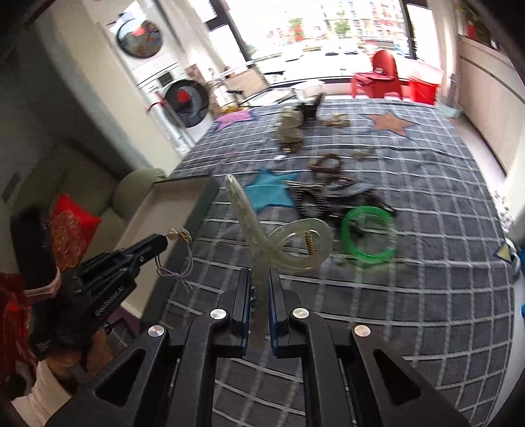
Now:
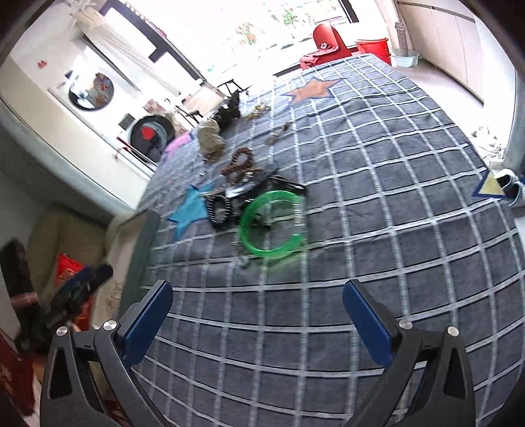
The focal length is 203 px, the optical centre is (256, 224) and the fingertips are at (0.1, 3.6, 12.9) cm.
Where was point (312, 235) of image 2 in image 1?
[397, 251]
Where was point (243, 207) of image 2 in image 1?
[344, 211]
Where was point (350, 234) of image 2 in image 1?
[423, 258]
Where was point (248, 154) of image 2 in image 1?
[339, 161]
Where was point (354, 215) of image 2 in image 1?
[426, 245]
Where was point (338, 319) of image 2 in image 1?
[411, 317]
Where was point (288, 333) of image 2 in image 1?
[375, 325]
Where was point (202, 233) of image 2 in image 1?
[286, 221]
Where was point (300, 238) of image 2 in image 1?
[391, 252]
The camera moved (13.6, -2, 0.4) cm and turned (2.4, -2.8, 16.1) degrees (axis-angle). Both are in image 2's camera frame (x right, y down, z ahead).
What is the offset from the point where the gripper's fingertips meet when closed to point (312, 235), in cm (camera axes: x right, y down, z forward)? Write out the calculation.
In image 1: (397, 251)
Lens distortion: too large to triangulate
Estimated depth ≈ 19.3 cm
Right of the camera ≈ 5.5 cm
Down from the camera ≈ 1.0 cm
Offset = (right, down, depth) − fingertips = (5.5, 1.0, 19.3) − (0.1, 3.6, 12.9) = (5.4, -2.6, 6.4) cm
Between the fingers? no
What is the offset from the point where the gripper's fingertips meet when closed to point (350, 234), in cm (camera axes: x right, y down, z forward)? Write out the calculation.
In image 1: (423, 258)
Lens distortion: too large to triangulate
Estimated depth ≈ 17.2 cm
Right of the camera ≈ 8.6 cm
Down from the camera ≈ 0.9 cm
Offset = (right, down, depth) − fingertips = (8.6, 0.9, 17.2) − (0.1, 3.6, 12.9) = (8.5, -2.7, 4.3) cm
Between the fingers? no
